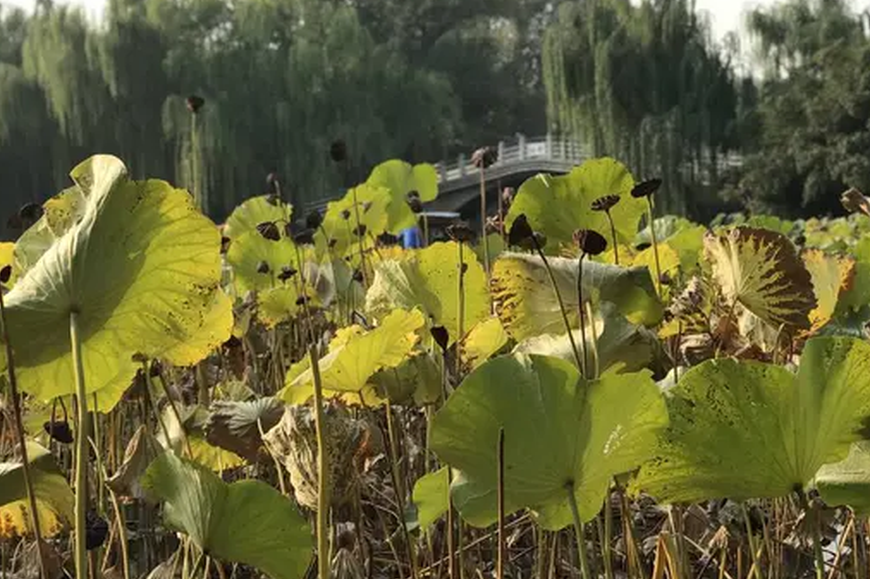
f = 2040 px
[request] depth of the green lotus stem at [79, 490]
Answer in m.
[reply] 3.327
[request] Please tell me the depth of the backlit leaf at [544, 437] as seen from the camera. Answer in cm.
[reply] 359.1
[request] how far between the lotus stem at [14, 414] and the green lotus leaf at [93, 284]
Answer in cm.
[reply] 32.5
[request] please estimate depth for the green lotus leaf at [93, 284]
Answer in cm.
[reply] 361.0
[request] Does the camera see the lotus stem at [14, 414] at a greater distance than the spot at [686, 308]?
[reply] No.
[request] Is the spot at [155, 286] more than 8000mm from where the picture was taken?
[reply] No.
